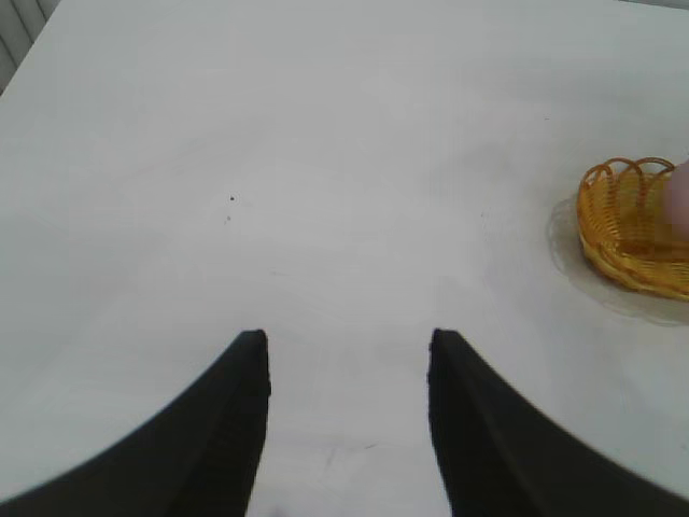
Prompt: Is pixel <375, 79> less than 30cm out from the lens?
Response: No

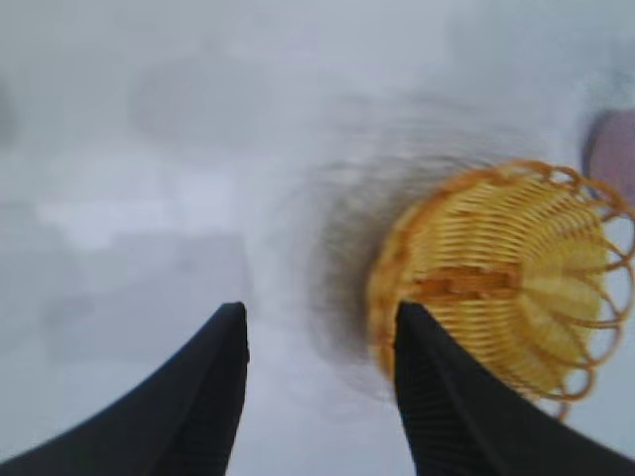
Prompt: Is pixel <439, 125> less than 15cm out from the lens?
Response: No

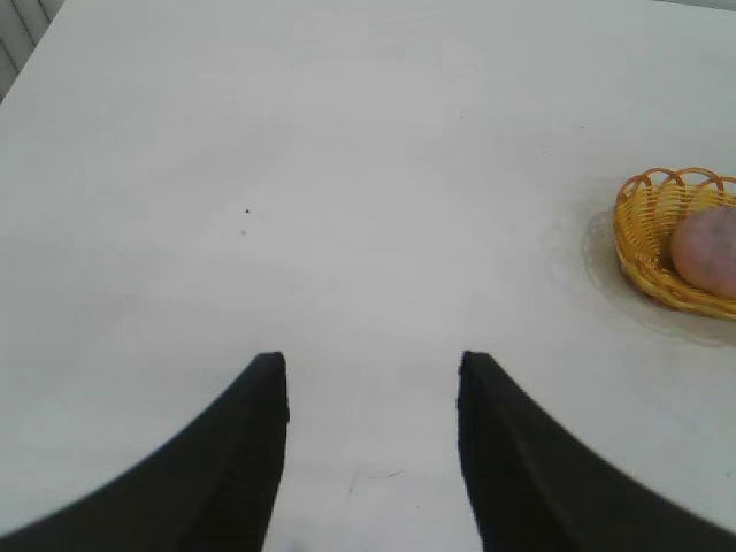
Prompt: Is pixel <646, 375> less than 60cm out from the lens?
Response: Yes

